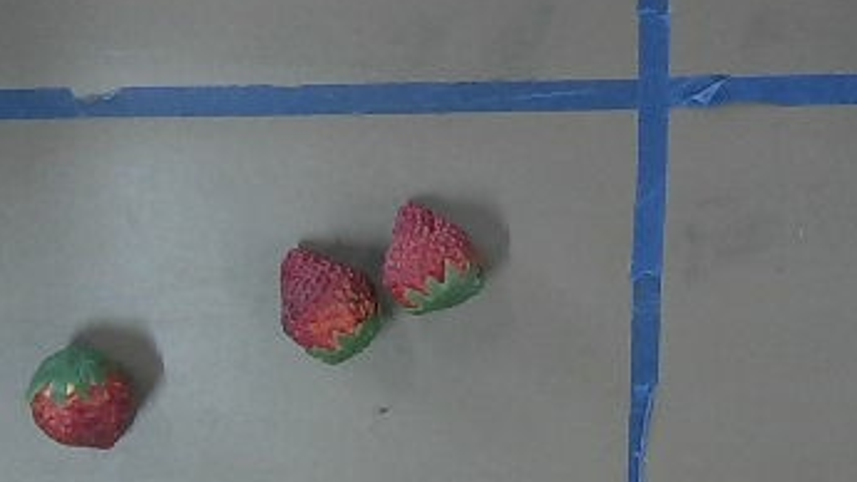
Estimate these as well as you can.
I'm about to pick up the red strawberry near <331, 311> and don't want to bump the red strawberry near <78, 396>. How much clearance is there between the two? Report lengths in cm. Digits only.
5.9
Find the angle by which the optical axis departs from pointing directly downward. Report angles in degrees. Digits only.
12
